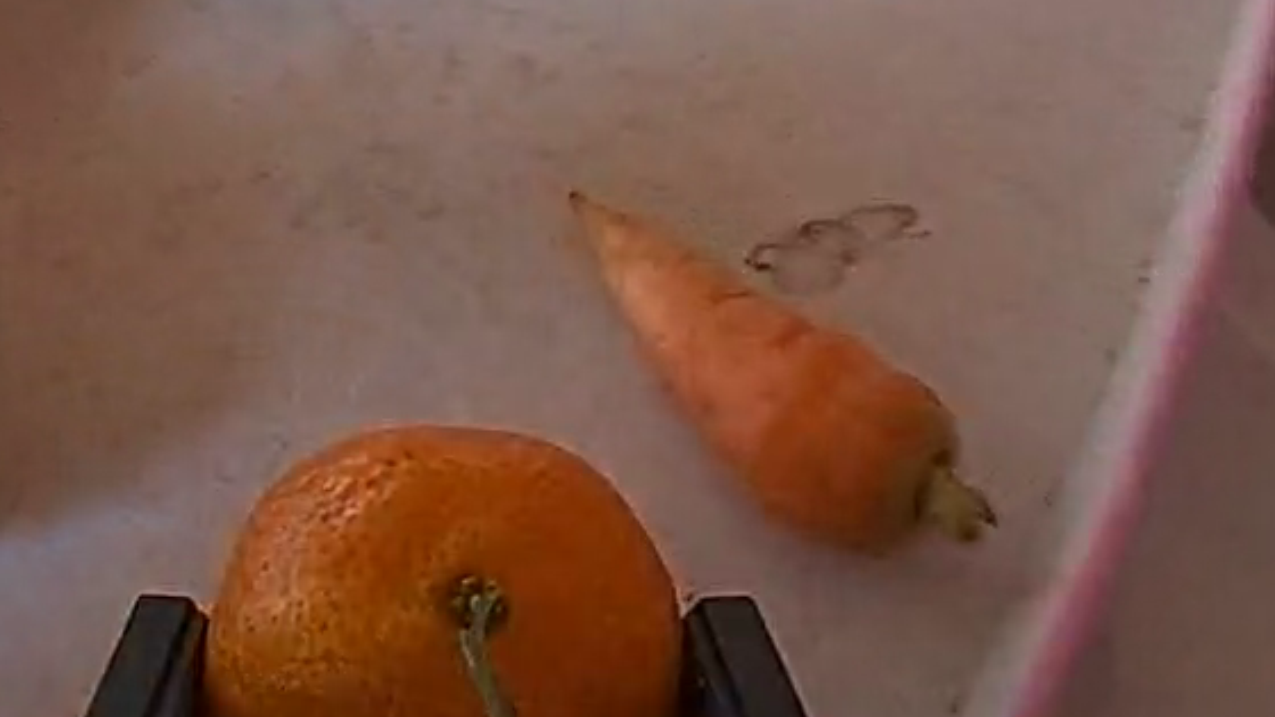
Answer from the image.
- Scanning the image from left to right, is the orange at (449, 665) passed before the carrot?
[1] yes [2] no
- [1] yes
- If the arm on the image's right takes whichever of the two is further right, which does it take, the orange at (449, 665) or the carrot?
[1] the carrot [2] the orange
- [1] the carrot
- A helper must lay a rope straight from the camera to one object. Which requires the shortest rope, the carrot or the orange at (449, 665)?
[1] the carrot [2] the orange
- [2] the orange
